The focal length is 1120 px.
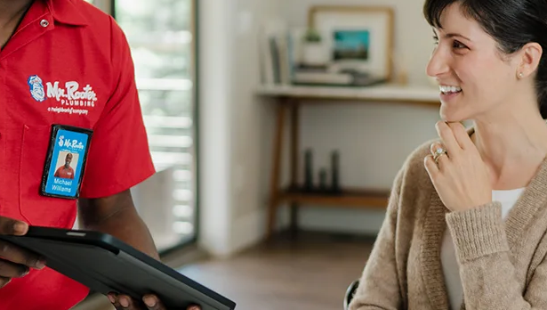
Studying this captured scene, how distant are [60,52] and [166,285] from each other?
1.75ft

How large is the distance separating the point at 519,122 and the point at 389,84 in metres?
4.56

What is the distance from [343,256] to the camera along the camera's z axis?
613 centimetres

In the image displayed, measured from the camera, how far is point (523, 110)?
79.0 inches

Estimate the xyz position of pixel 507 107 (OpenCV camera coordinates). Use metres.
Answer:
(0.42, -0.08, 1.99)

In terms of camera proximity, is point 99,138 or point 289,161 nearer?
point 99,138

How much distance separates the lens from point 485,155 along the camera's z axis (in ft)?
6.69

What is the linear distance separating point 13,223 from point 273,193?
505 cm

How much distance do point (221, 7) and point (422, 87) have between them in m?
1.29

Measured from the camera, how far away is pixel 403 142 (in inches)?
260

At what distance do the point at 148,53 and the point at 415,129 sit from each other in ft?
5.89

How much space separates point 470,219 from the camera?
1813mm

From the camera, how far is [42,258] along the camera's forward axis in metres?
1.51

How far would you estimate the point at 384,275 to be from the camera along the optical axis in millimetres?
2042

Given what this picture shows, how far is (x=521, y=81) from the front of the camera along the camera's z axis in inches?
78.8

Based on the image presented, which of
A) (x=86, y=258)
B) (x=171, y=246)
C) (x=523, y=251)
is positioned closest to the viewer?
(x=86, y=258)

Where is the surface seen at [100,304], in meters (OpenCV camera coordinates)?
(-0.77, 0.66, 5.04)

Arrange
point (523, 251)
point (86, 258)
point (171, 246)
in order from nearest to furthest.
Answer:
point (86, 258) < point (523, 251) < point (171, 246)

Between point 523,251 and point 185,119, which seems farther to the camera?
point 185,119

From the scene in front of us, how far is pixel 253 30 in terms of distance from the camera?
20.8 ft

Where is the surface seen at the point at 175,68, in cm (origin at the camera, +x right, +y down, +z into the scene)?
(-51, -45, 585)

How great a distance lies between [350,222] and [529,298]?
4935 mm

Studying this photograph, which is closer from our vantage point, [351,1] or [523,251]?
[523,251]
